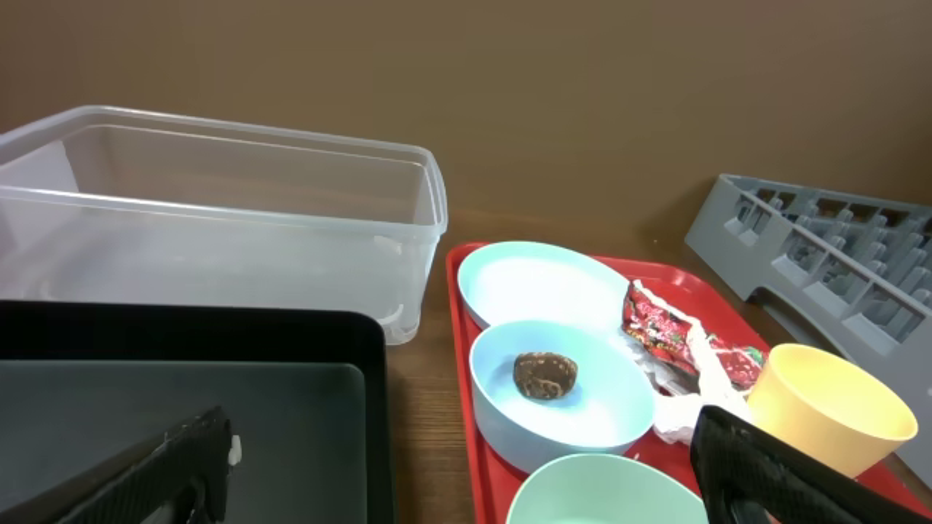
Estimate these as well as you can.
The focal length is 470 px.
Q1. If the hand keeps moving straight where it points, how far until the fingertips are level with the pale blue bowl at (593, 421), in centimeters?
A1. 17 centimeters.

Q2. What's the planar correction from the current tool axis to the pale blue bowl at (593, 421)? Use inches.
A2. Right by 3 inches / down by 7 inches.

